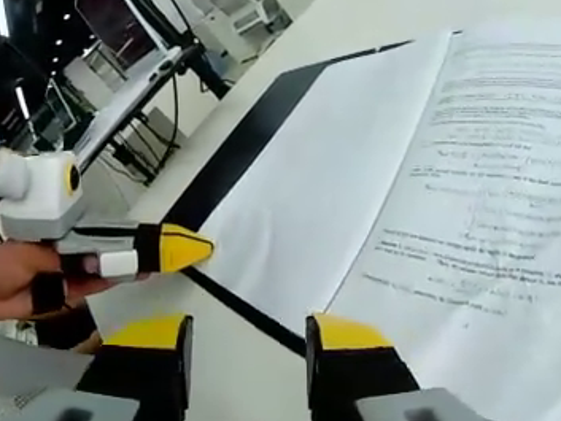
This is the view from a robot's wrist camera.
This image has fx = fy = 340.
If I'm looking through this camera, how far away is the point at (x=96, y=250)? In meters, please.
0.226 meters
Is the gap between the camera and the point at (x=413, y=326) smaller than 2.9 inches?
No
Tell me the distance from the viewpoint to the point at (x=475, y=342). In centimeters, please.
11.6 centimeters
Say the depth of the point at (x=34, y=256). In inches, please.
8.4 inches
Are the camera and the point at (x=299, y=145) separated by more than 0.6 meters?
No
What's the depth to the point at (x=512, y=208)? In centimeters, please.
14.1 centimeters
